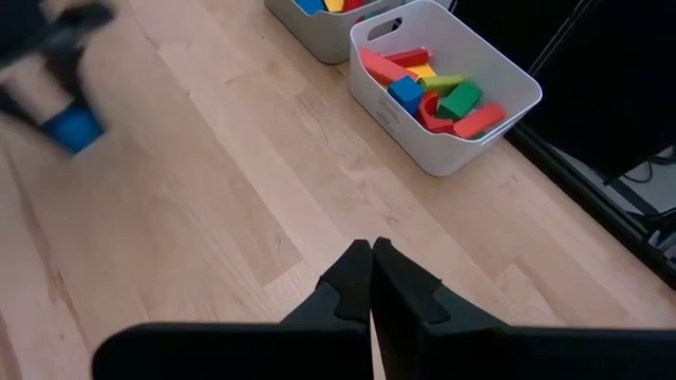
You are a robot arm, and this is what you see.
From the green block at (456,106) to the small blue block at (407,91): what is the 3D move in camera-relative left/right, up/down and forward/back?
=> left by 2.7 inches, up by 0.2 inches, back by 1.5 inches
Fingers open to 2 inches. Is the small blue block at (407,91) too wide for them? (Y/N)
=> N
